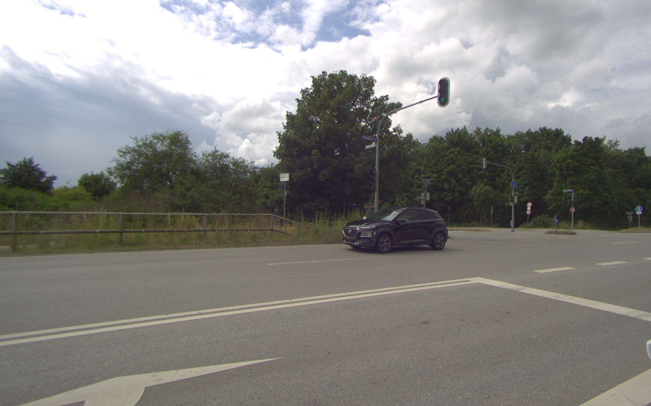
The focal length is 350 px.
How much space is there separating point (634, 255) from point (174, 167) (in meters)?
24.0

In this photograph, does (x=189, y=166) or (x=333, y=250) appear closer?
(x=333, y=250)

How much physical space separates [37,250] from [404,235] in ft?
36.0

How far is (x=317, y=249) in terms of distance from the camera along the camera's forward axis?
1151cm

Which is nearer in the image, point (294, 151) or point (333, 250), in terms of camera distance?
point (333, 250)

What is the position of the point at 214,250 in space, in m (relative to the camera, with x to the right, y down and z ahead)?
(-3.46, 1.42, 10.75)

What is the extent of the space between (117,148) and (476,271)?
74.5ft

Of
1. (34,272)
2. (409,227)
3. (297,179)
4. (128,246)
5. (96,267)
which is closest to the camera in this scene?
(34,272)

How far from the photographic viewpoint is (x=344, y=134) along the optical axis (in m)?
20.7

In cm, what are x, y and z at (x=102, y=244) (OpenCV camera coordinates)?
(-717, 129, 1120)

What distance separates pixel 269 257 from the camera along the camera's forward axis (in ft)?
31.8

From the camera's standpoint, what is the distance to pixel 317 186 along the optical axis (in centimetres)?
2140

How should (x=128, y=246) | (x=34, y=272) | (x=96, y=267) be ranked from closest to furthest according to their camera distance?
(x=34, y=272), (x=96, y=267), (x=128, y=246)

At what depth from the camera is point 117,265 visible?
25.3 ft

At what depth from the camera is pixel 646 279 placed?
7400 millimetres

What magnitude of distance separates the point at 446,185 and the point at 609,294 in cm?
4670

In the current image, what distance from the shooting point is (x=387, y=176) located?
72.6 ft

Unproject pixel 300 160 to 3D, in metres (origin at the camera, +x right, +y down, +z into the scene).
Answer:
(-1.51, -2.40, 20.51)

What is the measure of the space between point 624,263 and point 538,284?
5.13 meters

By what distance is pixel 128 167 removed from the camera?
884 inches

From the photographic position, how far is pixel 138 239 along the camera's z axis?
1169 centimetres

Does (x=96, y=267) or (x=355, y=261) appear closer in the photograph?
(x=96, y=267)

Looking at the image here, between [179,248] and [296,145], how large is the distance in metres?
11.3
